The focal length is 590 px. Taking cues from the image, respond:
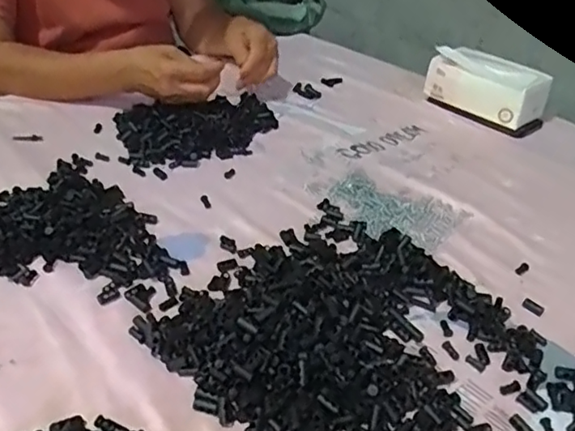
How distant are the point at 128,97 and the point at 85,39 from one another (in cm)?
24.3

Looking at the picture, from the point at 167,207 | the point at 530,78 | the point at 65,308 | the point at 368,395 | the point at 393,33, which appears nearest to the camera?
the point at 368,395

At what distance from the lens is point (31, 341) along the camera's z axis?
0.459 meters

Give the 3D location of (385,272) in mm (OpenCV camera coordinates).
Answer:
(93, 55, 560)

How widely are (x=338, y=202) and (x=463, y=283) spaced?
0.569ft

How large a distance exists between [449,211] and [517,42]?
0.715 m

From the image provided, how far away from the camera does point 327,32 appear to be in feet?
4.653

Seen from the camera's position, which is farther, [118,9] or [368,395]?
[118,9]

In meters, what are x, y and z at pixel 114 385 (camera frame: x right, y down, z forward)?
(-0.129, 0.126, 0.436)

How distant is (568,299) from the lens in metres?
0.560

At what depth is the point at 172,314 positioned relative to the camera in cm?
49.7

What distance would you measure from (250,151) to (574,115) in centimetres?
75.9

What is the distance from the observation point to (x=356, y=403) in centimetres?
43.0

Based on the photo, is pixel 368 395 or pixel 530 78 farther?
pixel 530 78

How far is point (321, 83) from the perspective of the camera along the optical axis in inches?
38.40

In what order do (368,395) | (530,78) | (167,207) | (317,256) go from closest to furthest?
(368,395) → (317,256) → (167,207) → (530,78)

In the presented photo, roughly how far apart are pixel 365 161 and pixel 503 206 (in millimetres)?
179

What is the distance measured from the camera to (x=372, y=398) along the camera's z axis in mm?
436

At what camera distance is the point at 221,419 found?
419 mm

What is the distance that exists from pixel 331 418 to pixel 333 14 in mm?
1158

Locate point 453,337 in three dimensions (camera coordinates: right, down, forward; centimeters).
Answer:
(14.3, 10.5, 50.6)

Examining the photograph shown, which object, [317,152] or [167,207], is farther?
[317,152]

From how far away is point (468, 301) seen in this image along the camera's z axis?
53.4cm
